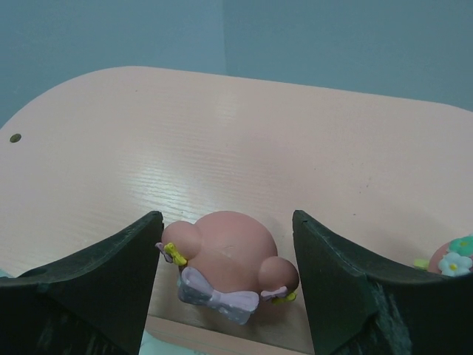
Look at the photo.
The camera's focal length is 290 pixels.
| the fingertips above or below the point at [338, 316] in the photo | Above. |
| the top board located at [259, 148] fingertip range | 6.7 centimetres. |
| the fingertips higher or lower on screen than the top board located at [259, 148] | Lower. |
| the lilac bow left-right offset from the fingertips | Right 0.5 centimetres. |
